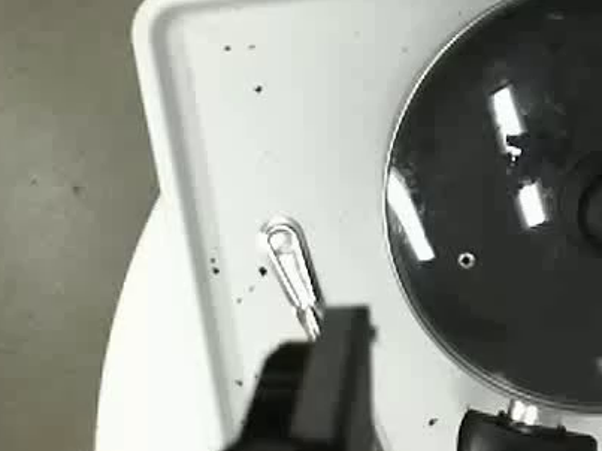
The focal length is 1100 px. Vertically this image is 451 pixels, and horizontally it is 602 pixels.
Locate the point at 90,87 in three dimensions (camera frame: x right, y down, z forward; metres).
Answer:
(-0.282, -0.189, 1.557)

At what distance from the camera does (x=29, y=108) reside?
61.93 inches

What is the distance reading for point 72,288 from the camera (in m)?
1.605

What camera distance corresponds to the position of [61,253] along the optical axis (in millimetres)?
1599

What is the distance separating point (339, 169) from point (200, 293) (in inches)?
4.83

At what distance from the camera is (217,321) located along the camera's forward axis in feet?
2.458

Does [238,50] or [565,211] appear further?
[238,50]

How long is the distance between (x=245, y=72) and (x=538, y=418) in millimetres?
292

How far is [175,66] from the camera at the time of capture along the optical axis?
28.81 inches

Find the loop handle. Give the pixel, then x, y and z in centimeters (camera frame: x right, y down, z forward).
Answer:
[534, 447], at (14.0, 13.3, 64.5)

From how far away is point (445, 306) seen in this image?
2.064ft

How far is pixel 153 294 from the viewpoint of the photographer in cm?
76.9

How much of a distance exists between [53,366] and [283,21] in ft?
3.347

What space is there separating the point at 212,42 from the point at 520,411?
309mm

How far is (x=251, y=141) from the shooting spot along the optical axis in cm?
73.6

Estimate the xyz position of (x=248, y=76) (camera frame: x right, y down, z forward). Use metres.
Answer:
(-0.032, -0.097, 0.730)
